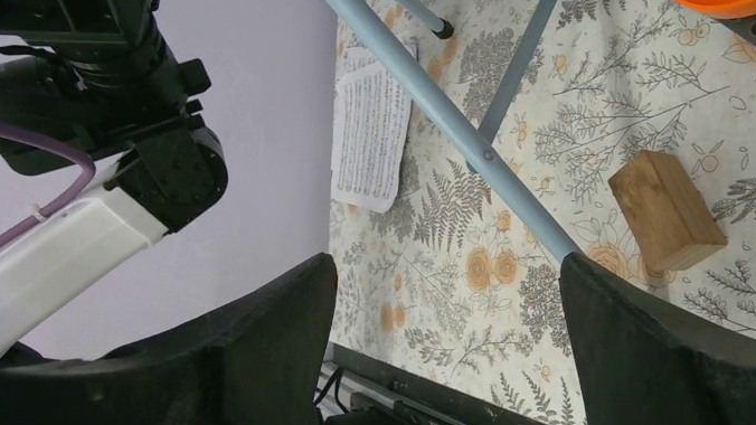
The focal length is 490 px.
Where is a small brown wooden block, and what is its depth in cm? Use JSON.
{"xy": [671, 224], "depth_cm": 24.4}
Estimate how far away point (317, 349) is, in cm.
12.8
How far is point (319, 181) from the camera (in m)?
0.896
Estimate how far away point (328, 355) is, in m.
0.818
